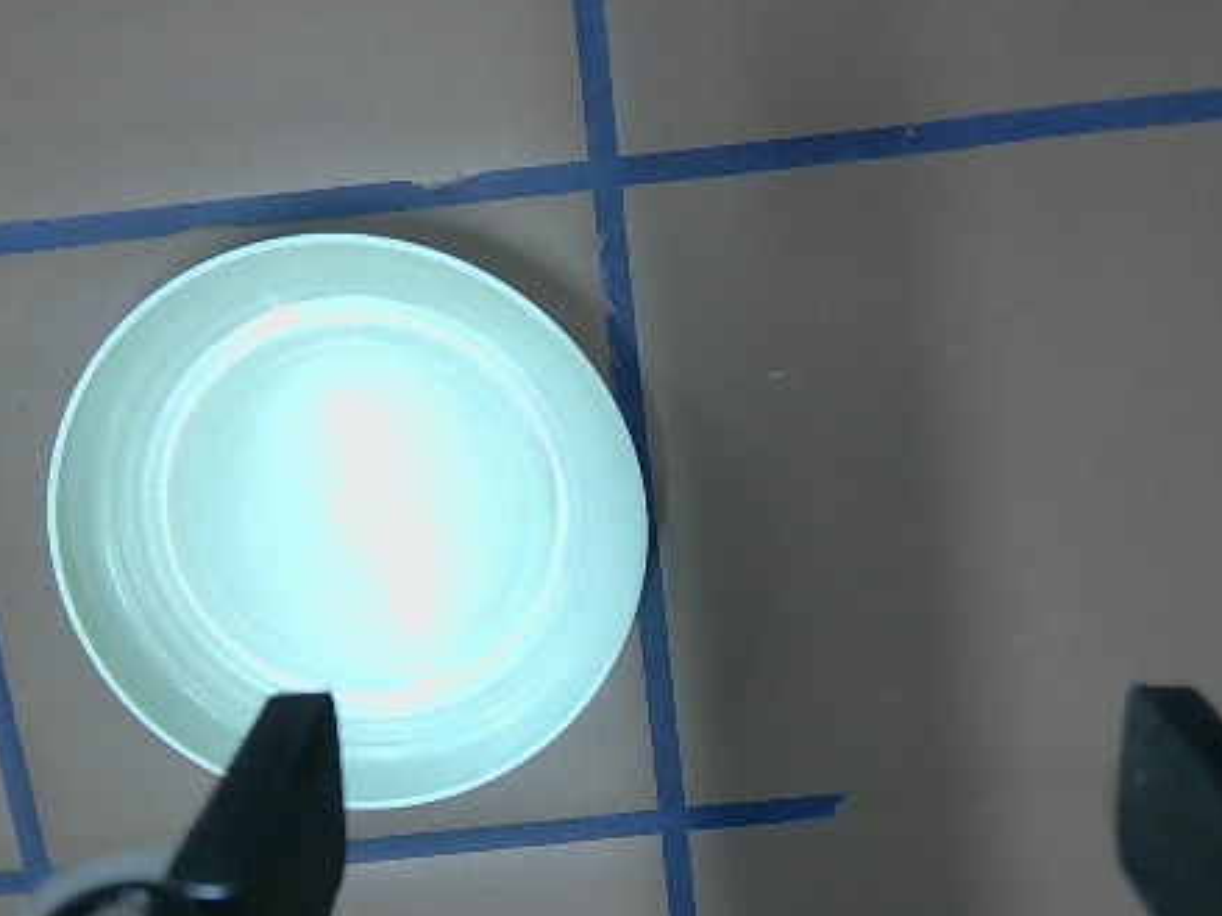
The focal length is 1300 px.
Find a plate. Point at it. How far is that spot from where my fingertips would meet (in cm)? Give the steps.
Where the fingertips would meet: pixel (728, 724), depth ≈ 15.9 cm
Plate: pixel (343, 469), depth ≈ 44.4 cm
Forward = object depth − fingertip depth = 44.4 − 15.9 = 28.5 cm
Right of the fingertips ≈ -11.1 cm
Down from the fingertips ≈ -1.8 cm
Distance = √(forward² + right² + down²) = √(28.5² + (-11.1)² + (-1.8)²) = 30.6 cm
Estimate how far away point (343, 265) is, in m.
0.42
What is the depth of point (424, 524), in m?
0.45
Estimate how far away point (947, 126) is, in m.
0.42
